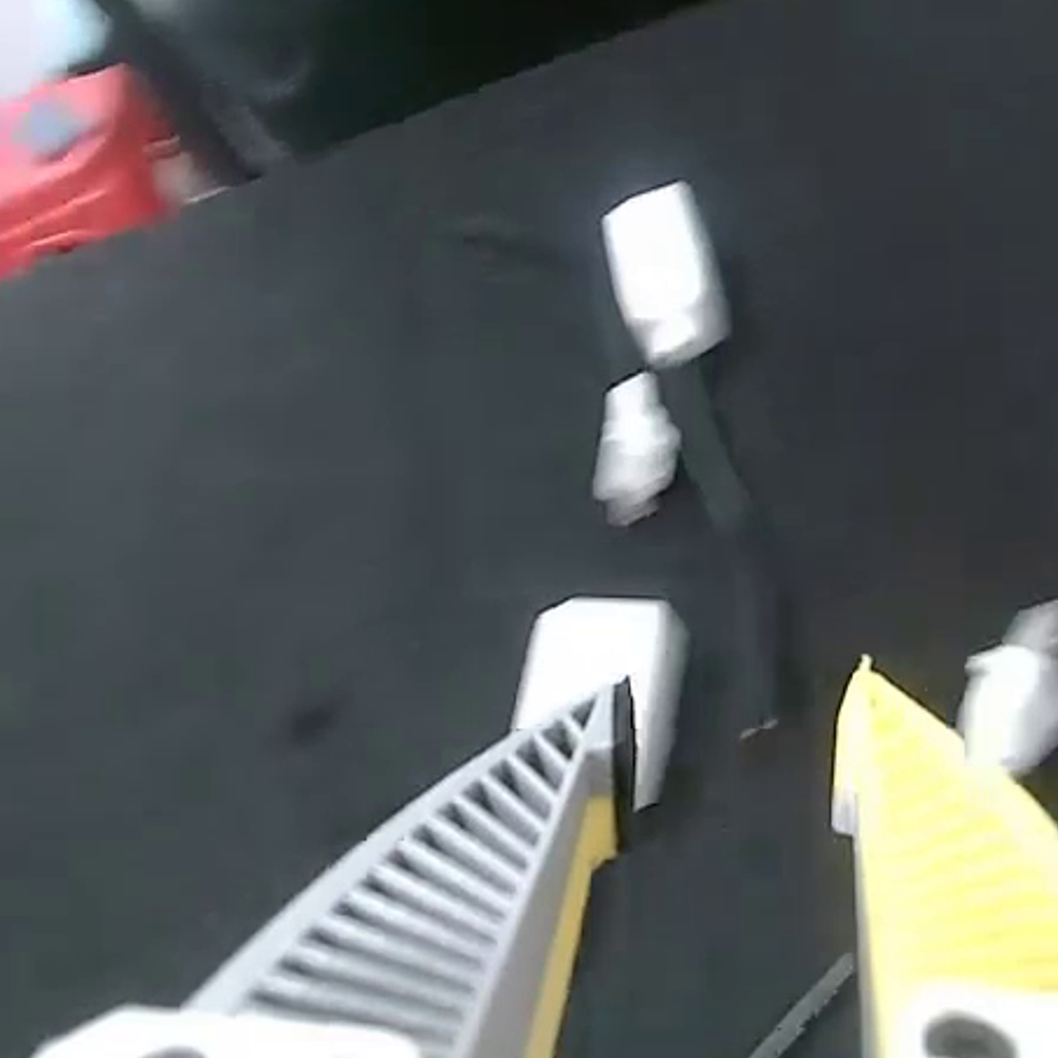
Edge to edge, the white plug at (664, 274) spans 4 centimetres.
